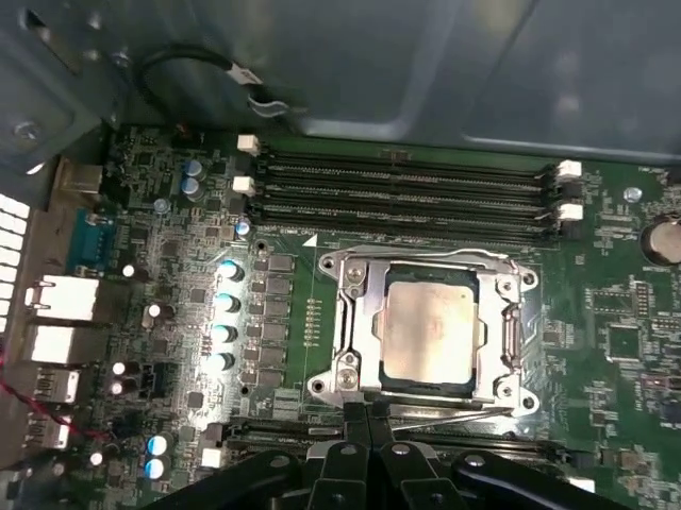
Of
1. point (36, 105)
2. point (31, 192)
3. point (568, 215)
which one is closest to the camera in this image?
point (36, 105)

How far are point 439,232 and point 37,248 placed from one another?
171 mm

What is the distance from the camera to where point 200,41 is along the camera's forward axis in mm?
152

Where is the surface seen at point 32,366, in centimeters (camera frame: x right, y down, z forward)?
(-12.2, 4.3, 16.7)

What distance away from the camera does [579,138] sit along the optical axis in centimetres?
19.5

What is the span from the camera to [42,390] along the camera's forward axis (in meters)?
0.170

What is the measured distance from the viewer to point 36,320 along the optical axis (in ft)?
0.537

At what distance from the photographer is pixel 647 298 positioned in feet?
0.645

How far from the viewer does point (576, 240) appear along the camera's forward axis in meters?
0.186

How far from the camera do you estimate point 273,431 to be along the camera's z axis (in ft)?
0.591

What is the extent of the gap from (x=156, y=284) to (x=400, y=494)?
0.147 meters

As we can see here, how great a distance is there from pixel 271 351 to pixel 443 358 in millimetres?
74

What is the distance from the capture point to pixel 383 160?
0.665 ft

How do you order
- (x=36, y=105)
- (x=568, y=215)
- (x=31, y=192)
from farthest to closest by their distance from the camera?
1. (x=568, y=215)
2. (x=31, y=192)
3. (x=36, y=105)

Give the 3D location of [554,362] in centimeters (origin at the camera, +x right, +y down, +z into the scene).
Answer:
(9.9, 4.7, 19.1)

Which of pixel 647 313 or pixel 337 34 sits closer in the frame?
pixel 337 34

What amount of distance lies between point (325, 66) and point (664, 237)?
0.572ft

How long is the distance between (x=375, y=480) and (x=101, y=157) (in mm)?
188

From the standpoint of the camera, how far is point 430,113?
0.185m

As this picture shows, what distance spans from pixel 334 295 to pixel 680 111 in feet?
0.527

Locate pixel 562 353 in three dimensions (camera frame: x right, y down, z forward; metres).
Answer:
(0.102, 0.043, 0.191)

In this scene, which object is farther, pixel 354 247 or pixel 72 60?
pixel 354 247

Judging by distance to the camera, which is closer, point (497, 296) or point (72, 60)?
point (72, 60)
